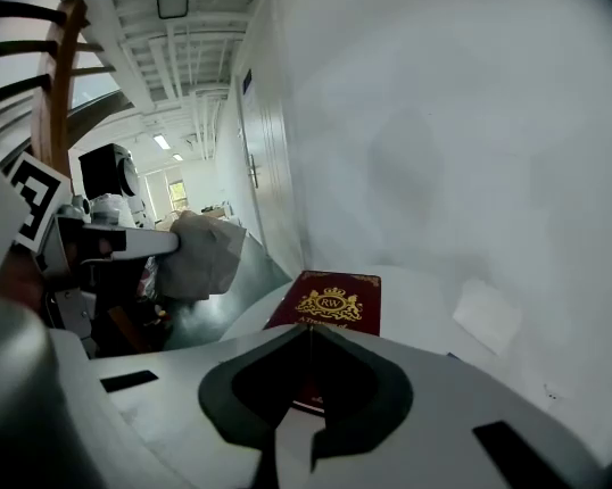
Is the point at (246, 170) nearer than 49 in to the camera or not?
no

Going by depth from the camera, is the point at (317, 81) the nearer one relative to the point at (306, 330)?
no

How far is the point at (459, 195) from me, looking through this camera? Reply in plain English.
Depth: 11 in.

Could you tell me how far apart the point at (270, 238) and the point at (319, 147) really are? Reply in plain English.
The distance is about 50 in.

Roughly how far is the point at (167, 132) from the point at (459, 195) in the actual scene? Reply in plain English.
Around 190 in.

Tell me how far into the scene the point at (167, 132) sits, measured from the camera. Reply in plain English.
110 in, roughly.

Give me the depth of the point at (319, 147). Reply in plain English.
It's about 26 in away.

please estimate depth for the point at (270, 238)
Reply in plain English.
Depth: 71 in.

